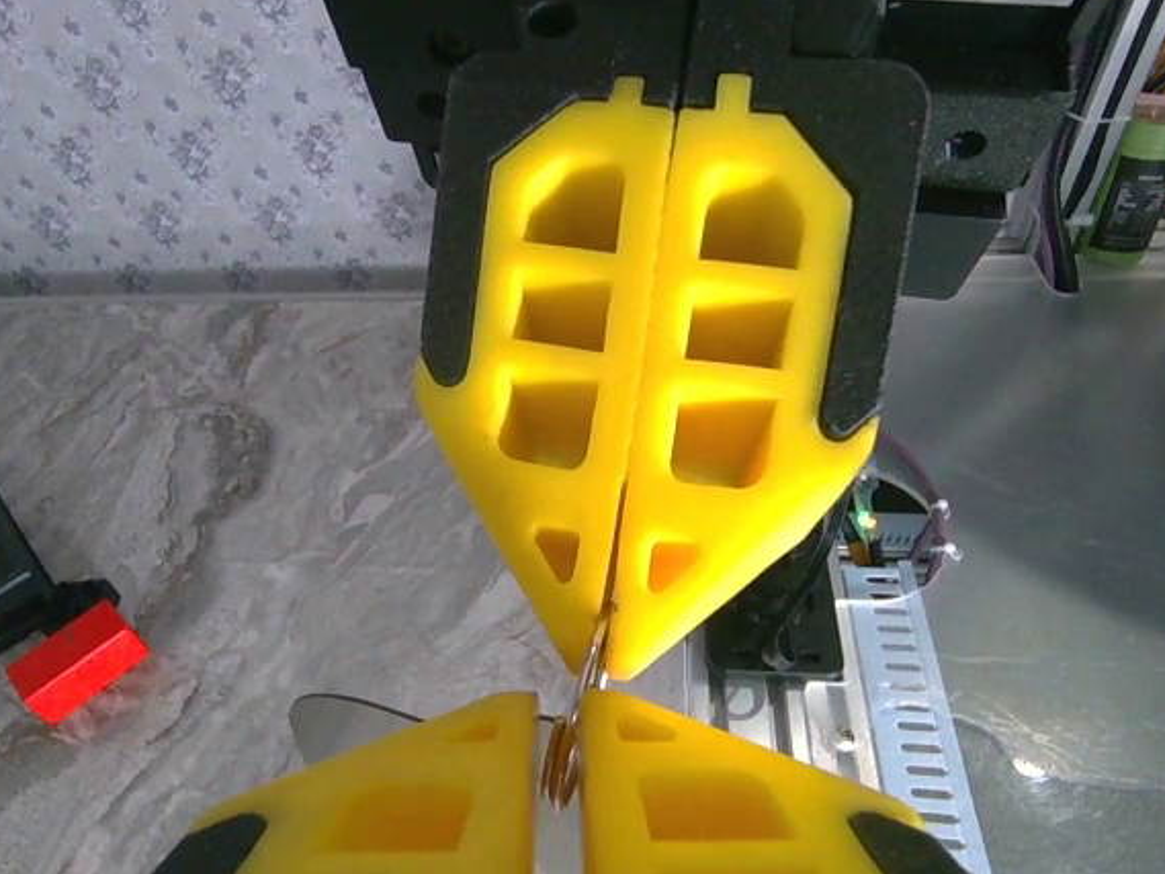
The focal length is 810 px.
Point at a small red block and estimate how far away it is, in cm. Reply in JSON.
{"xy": [97, 647], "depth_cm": 43.2}
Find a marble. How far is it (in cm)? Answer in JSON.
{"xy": [234, 463], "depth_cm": 56.5}
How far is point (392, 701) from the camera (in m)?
0.429
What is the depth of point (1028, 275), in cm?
63.7
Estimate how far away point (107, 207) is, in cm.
75.3
